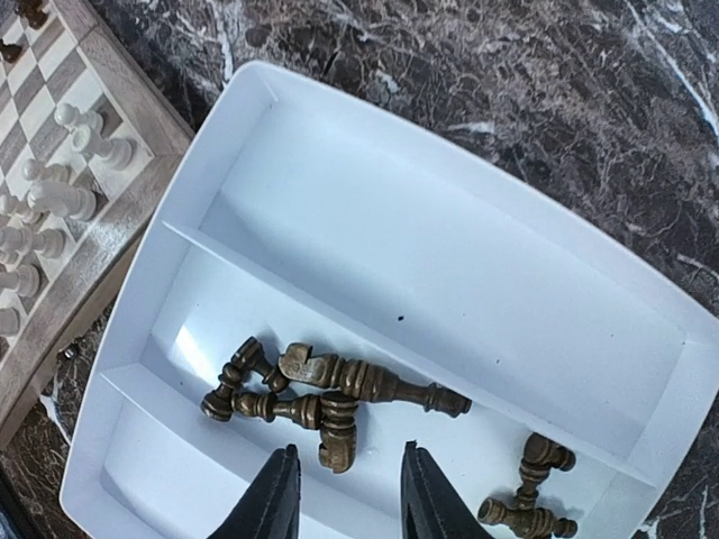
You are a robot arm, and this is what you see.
**Along the hand's own axes, what displacement gets it to the white tray at (472, 275) (centimeters)? Roughly is fine.**
Right: 5 centimeters, up: 1 centimeter and forward: 9 centimeters

